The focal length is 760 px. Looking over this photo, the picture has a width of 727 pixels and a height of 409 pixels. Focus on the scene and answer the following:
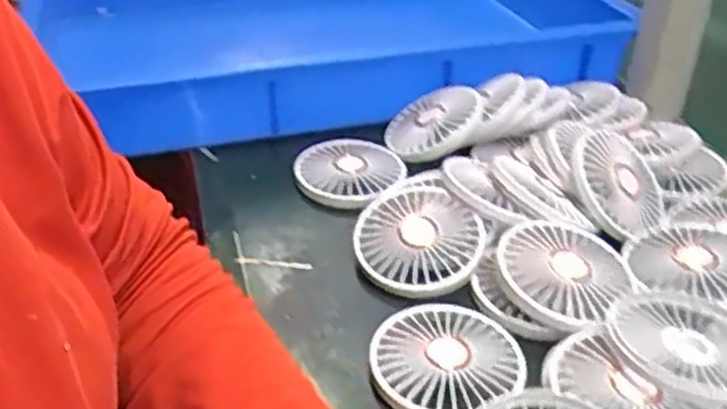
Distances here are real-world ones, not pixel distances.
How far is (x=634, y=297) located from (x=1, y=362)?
361mm

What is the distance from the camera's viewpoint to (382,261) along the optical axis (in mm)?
513

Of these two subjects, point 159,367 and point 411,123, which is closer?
point 159,367

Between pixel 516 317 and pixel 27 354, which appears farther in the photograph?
pixel 516 317

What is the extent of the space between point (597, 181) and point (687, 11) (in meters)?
0.230

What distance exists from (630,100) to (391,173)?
0.777 ft

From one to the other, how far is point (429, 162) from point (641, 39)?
0.836 feet

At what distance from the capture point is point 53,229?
283mm

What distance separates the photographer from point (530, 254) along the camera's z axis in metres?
0.474

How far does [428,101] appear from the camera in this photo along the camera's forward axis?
64.6 cm

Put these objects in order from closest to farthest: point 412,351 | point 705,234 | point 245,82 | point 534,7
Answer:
point 412,351 < point 705,234 < point 245,82 < point 534,7

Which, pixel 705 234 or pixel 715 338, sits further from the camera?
pixel 705 234

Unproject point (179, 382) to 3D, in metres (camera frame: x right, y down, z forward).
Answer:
(-0.085, 0.082, 0.351)

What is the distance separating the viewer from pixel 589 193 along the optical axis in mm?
542

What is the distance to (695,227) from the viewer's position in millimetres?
533

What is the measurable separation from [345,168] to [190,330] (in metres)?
0.270

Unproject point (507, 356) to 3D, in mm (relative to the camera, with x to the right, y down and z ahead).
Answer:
(84, 89, 450)

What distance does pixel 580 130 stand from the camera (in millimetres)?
609

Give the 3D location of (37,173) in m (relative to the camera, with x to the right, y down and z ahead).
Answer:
(-0.119, -0.011, 0.273)

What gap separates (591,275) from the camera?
1.584 feet

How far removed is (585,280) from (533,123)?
189mm

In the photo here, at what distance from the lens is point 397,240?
518 mm

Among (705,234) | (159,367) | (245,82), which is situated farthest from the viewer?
(245,82)
